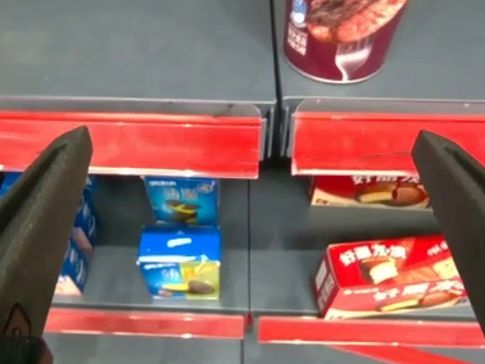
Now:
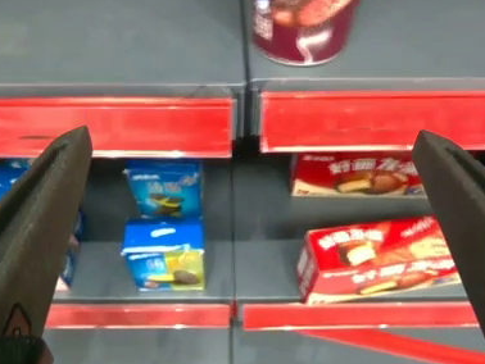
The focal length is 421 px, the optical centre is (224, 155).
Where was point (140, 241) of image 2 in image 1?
[156, 250]
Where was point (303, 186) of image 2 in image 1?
[322, 195]
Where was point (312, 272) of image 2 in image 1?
[331, 287]
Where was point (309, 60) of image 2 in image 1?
[346, 78]
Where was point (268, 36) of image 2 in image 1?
[303, 51]
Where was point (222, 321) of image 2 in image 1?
[236, 332]
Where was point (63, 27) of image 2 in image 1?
[84, 35]
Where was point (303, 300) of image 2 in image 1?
[320, 315]
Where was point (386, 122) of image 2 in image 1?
hidden
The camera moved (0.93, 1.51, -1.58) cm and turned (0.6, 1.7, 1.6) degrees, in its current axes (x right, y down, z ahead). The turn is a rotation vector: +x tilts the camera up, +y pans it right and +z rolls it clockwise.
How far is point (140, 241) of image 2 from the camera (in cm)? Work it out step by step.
Match in image 1: (156, 250)
Lens distortion: small
With the camera's turn undone = (156, 250) rotated by (-0.6, -1.7, -1.6) degrees = (146, 257)
Disparity in y = 257 - 241 = 16 px
Pixels from centre = 257 - 155 = 102 px
Depth = (focal length * move down - pixels from centre * move ahead) / disparity = (421 * 1.51 - 102 * (-1.58)) / 16 = (635.71 - (-161.16)) / 16 = 796.87 / 16 = 49.8 cm
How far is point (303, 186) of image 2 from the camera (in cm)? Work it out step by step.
Match in image 1: (322, 195)
Lens distortion: small
With the camera's turn undone = (322, 195) rotated by (-0.6, -1.7, -1.6) degrees = (310, 197)
Disparity in y = 197 - 186 = 11 px
Pixels from centre = 197 - 155 = 42 px
Depth = (focal length * move down - pixels from centre * move ahead) / disparity = (421 * 1.51 - 42 * (-1.58)) / 11 = (635.71 - (-66.36)) / 11 = 702.07 / 11 = 63.8 cm
